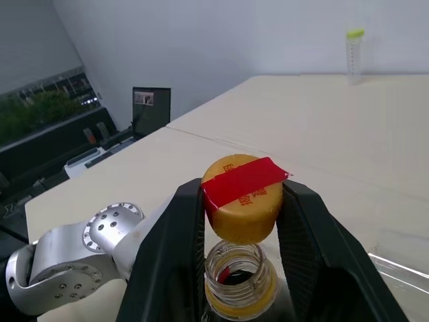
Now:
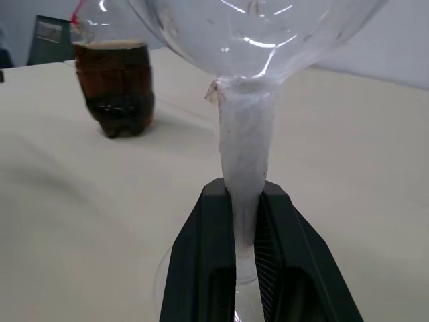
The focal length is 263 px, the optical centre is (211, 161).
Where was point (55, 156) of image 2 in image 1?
hidden
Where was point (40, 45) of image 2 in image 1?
[139, 108]
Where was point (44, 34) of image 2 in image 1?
[141, 100]
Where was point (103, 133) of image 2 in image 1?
hidden
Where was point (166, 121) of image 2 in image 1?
hidden
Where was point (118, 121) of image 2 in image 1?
hidden
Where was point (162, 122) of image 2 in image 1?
hidden
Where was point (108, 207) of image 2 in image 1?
hidden
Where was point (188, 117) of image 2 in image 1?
hidden
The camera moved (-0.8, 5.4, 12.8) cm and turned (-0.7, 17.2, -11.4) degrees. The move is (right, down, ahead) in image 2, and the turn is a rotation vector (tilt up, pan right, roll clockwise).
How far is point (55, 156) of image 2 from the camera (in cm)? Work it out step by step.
In image 1: hidden, so can't triangulate
Depth ≈ 23.8 cm
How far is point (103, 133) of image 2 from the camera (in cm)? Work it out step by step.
In image 1: hidden, so can't triangulate
Depth ≈ 28.1 cm
